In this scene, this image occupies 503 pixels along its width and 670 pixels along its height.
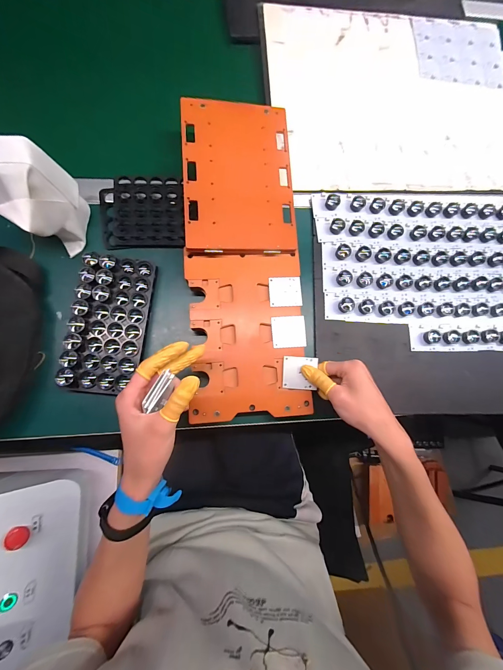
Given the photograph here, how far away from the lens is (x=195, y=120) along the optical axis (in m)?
0.408

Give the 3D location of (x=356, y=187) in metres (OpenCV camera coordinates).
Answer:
(0.182, -0.254, 0.483)

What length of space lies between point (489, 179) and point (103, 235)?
26.43 inches

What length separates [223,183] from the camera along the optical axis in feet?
1.329

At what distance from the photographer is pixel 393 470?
348mm

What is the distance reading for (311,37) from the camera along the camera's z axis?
50.9cm

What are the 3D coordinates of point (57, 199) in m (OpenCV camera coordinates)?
(-0.248, -0.173, 0.358)

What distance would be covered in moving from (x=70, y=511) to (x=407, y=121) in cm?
91.0

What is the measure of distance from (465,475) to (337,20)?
5.404 feet

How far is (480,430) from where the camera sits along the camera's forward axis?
46.45 inches

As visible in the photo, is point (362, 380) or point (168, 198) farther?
point (168, 198)

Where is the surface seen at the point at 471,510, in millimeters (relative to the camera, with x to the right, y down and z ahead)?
(738, 591, 938)

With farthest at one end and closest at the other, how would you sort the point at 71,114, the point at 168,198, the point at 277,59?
the point at 71,114, the point at 277,59, the point at 168,198

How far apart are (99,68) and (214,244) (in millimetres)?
647

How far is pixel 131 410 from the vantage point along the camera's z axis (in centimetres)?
28.6

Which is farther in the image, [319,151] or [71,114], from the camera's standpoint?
[71,114]

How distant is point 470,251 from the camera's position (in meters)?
0.477

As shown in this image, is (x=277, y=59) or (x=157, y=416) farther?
(x=277, y=59)

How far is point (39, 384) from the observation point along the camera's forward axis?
38.3 centimetres

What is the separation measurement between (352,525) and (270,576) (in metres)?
0.632

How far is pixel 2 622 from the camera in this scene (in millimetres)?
398

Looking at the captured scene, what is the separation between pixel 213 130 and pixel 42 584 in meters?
0.742

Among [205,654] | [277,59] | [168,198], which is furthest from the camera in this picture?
[277,59]
